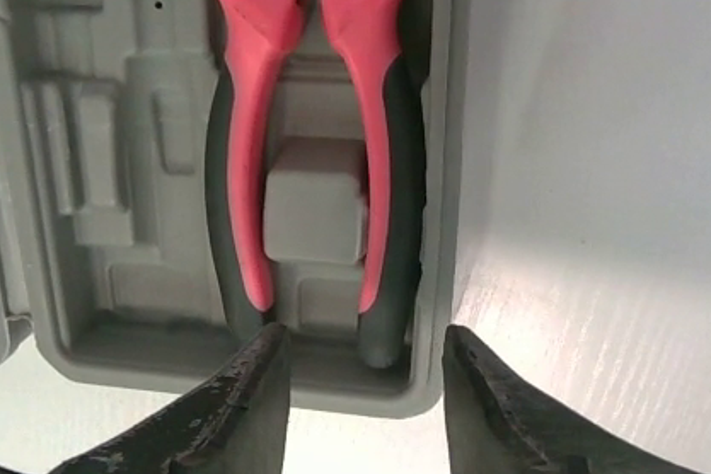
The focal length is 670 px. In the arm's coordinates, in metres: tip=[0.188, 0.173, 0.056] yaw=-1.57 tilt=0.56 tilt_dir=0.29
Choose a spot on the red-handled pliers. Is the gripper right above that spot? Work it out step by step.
Red-handled pliers: pixel (382, 60)
Spot straight below the gripper: (381, 296)
Gap right in the picture ≈ 0.000 m
Gap up in the picture ≈ 0.057 m
Picture right, in the arm's axes = (cos(yaw), sin(yaw)) = (cos(-1.57), sin(-1.57)) = (0.001, -1.000)
Picture up, in the arm's axes = (-sin(yaw), cos(yaw)) = (1.000, 0.001)
Move = gap right × picture right + gap up × picture up = 0.000 × (0.001, -1.000) + 0.057 × (1.000, 0.001) = (0.057, 0.000) m
Goal = tip + move = (0.188, 0.173) + (0.057, 0.000) = (0.245, 0.173) m
Length of the move = √(0.057² + 0.000²) = 0.057 m
Lined up (within 0.02 m)? 0.057 ≥ 0.02, so no
